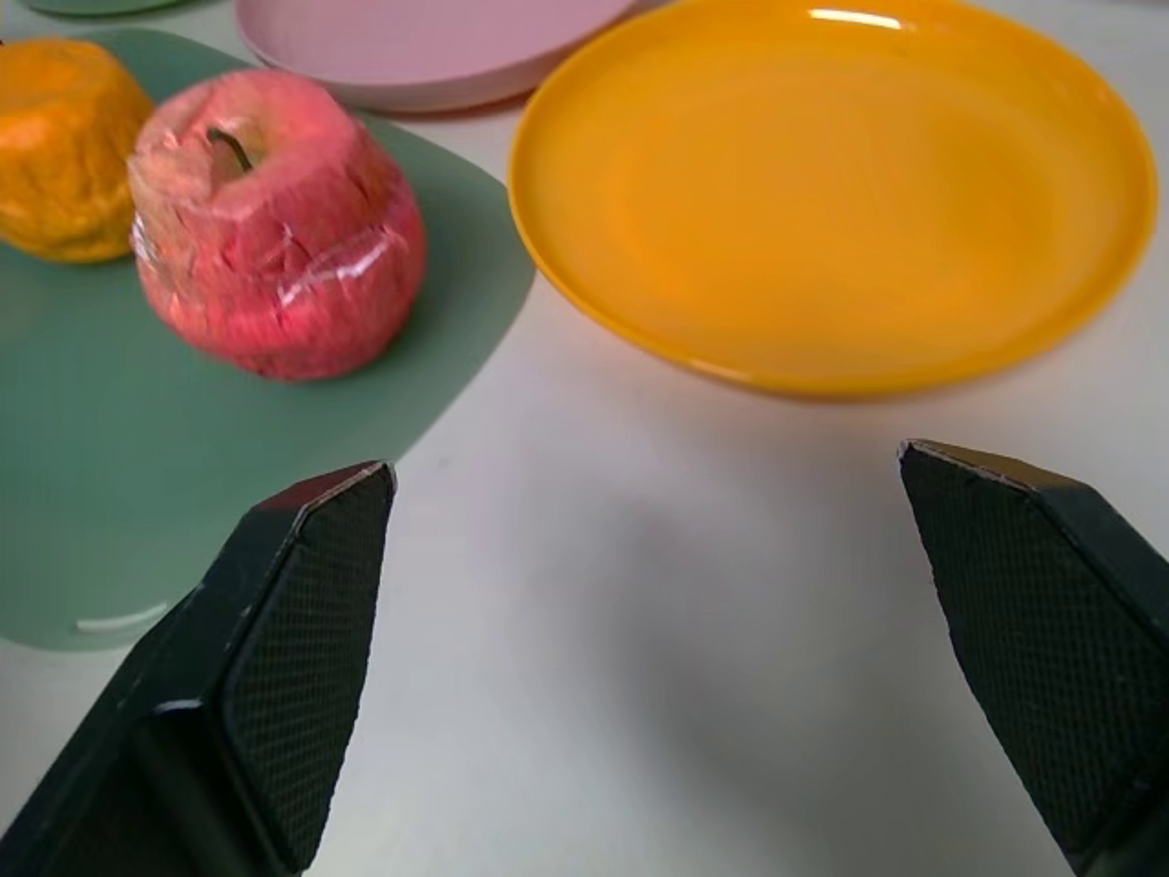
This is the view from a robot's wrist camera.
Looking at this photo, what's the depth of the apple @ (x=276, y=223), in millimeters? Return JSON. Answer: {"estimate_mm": 168}
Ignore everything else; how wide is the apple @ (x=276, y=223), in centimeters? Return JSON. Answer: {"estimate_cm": 7.1}
